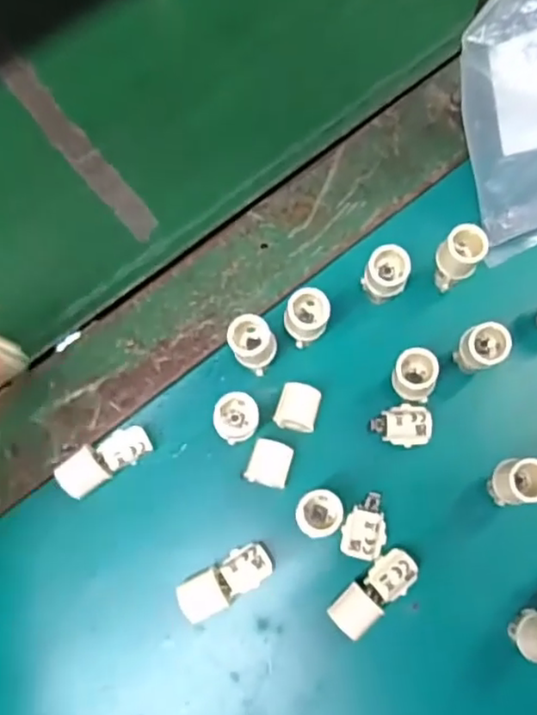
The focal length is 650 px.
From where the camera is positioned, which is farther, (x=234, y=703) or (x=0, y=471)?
(x=0, y=471)

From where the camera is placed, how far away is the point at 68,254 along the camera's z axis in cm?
36.1

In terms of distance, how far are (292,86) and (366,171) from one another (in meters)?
0.072

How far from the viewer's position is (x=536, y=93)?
0.304 meters

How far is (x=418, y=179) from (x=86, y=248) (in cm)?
18.1

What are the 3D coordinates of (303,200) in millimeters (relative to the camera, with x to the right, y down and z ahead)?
(19, -82, 353)

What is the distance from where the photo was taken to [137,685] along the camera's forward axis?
295mm

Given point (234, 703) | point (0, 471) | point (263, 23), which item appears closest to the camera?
point (234, 703)

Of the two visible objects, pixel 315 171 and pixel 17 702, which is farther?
pixel 315 171

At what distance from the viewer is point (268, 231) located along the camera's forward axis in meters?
0.349

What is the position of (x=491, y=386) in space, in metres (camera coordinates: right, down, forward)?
(0.114, 0.015, 0.321)

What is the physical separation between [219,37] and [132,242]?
13.5cm

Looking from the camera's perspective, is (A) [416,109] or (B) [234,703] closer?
(B) [234,703]

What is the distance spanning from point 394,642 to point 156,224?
0.812ft

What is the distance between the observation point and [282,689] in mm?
285

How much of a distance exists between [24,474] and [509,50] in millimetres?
299

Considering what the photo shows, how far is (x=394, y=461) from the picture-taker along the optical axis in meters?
0.317

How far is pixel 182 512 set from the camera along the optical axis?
0.317 metres

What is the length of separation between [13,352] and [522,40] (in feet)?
0.841

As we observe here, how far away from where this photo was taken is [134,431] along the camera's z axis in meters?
0.312

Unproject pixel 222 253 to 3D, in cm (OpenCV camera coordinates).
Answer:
(-2.3, -5.3, 34.9)

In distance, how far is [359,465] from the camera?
0.320 meters

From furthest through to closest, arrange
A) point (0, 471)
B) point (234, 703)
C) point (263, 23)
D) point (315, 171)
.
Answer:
1. point (263, 23)
2. point (315, 171)
3. point (0, 471)
4. point (234, 703)
